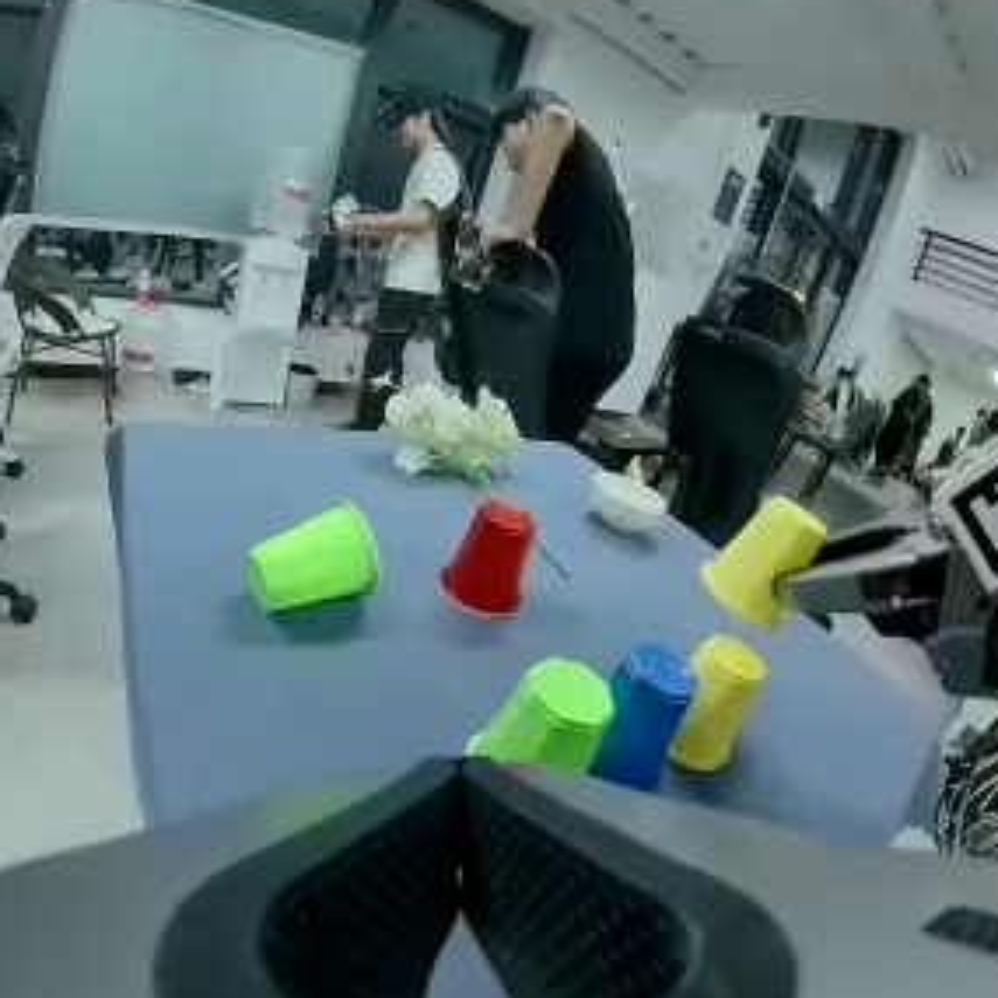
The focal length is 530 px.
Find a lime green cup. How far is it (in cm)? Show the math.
Position in the image: (330, 558)
Endpoints: (255, 597), (374, 537)
Span in the image = sqrt((374 - 255)**2 + (597 - 537)**2) = 133 px
True span ~ 9.1 cm
Depth = focal length * true span / span in the image = 530 * 9.1 / 133 = 36.3 cm
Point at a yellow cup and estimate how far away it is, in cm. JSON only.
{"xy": [779, 541], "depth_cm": 33.7}
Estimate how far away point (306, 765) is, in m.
0.267
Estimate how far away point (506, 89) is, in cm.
290.8
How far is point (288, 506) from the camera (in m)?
0.496
